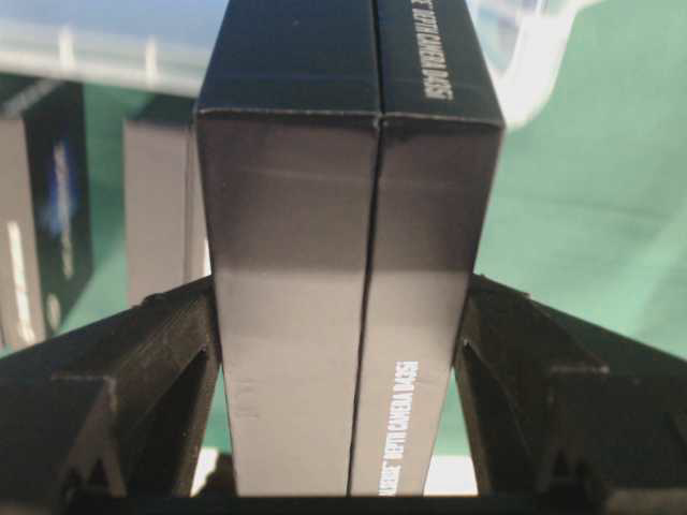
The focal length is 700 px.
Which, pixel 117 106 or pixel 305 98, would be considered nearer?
pixel 305 98

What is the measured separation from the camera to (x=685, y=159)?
17.06 inches

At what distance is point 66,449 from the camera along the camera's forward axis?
82mm

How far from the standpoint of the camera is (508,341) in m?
0.115

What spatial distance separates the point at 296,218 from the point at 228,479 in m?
0.483

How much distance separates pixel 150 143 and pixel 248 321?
8.93 inches

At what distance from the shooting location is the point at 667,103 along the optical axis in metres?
0.417

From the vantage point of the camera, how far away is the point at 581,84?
1.353ft

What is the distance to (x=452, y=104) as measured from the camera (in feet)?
0.355

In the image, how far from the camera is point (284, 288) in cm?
13.0

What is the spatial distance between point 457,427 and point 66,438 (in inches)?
18.88

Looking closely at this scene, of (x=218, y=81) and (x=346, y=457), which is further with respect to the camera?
(x=346, y=457)

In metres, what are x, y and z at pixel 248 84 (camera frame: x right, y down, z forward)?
(-0.014, -0.028, 0.108)

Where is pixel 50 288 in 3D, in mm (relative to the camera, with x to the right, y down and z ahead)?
(-167, 12, 404)

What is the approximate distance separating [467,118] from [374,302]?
42 mm

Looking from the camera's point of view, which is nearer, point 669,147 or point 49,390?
point 49,390

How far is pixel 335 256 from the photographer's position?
0.125 metres
